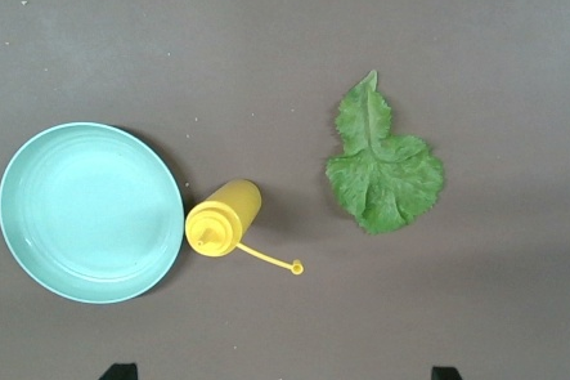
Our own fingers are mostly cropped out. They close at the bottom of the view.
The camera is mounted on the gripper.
| the green lettuce leaf distance from viewpoint (centimetres) | 53.1 |
| claw tip to the yellow squeeze bottle distance (centimetres) | 25.3 |
| the green lettuce leaf left-right offset relative to the gripper (centimetres; use signs: + is right) | +7.8 |
